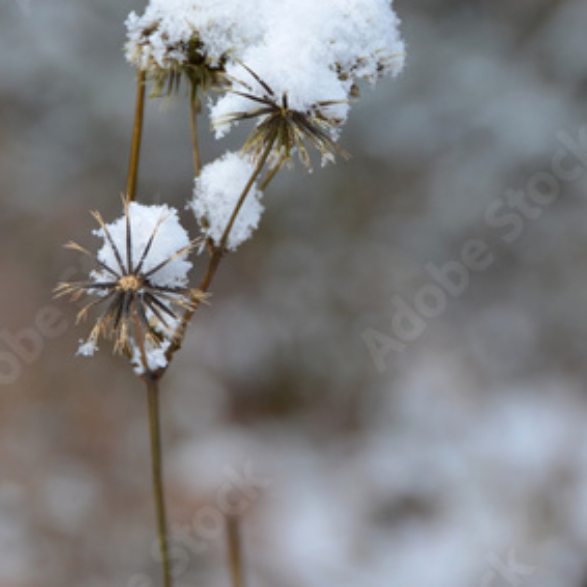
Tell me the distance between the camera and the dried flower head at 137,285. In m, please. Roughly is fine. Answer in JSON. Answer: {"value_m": 0.17}
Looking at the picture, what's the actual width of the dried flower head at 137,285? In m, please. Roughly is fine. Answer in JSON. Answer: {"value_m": 0.03}
